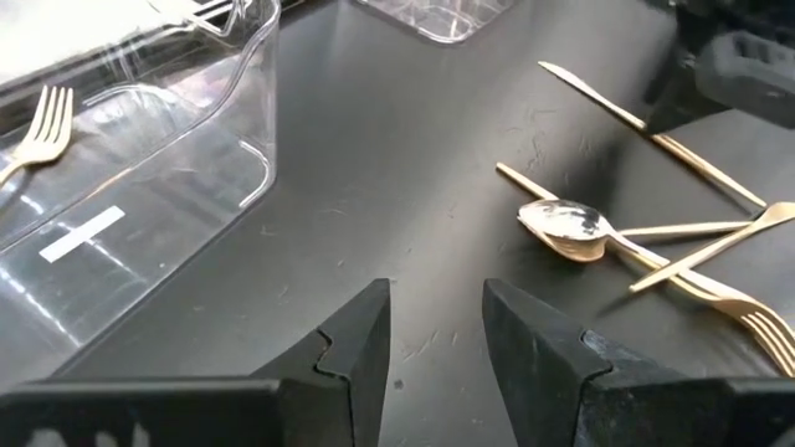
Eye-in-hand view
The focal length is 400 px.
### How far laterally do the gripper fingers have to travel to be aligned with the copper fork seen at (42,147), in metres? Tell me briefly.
Probably 0.227 meters left.

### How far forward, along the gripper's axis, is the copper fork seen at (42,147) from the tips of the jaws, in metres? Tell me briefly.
0.144 meters in the pointing direction.

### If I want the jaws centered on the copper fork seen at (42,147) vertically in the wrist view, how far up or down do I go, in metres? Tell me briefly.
Around 0.019 meters up, I think.

